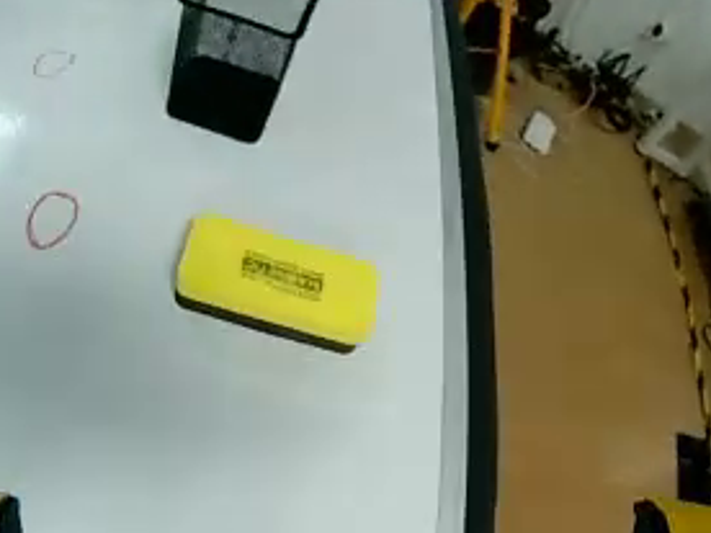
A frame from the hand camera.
Which object, point (369, 217) or point (328, 11), has more distance to the camera? Point (328, 11)
Can you estimate how far point (632, 328) is from point (686, 459)? 48 centimeters
How far does point (686, 459) lie from the point of view of this shot? 143 centimeters
Find the depth of point (539, 400). 135 centimeters
